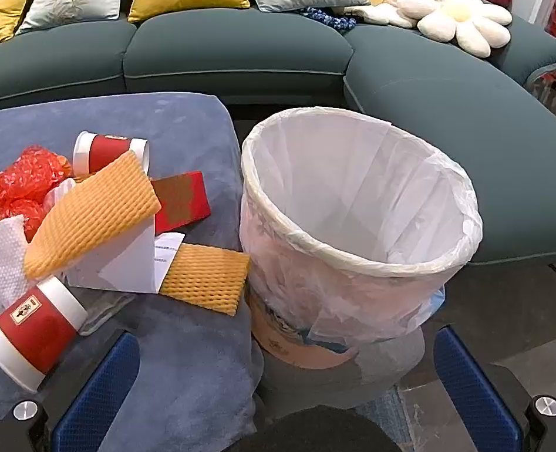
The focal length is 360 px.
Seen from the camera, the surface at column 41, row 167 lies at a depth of 34 centimeters.
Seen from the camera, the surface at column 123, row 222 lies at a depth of 27 centimeters.
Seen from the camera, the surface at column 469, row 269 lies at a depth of 60 centimeters.
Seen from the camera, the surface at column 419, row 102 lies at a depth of 80 centimeters.
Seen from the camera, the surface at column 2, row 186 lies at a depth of 31 centimeters.
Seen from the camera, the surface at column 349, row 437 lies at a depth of 20 centimeters.
